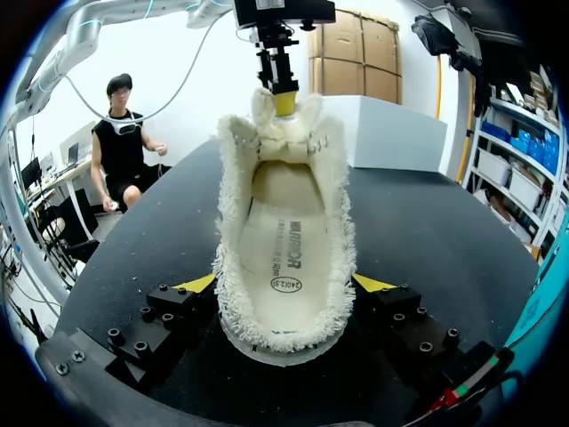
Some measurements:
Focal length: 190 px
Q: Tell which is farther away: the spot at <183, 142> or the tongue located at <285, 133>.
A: spot at <183, 142>
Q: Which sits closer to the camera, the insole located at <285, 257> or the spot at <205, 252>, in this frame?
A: insole located at <285, 257>
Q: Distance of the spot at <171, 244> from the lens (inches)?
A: 6.0
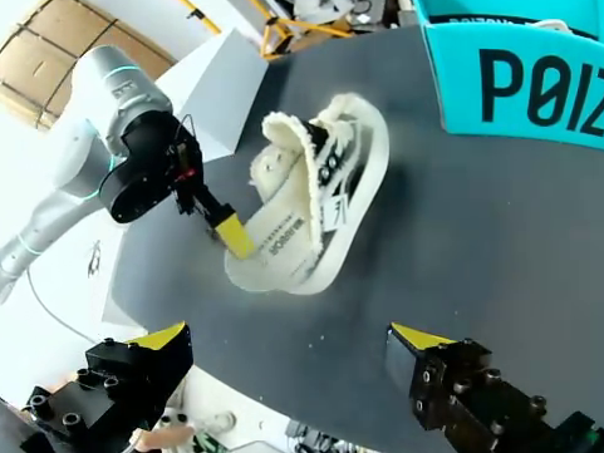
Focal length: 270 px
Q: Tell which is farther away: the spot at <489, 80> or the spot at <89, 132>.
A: spot at <89, 132>
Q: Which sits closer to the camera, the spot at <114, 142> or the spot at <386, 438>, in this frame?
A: spot at <386, 438>
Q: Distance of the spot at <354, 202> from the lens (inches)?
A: 11.2
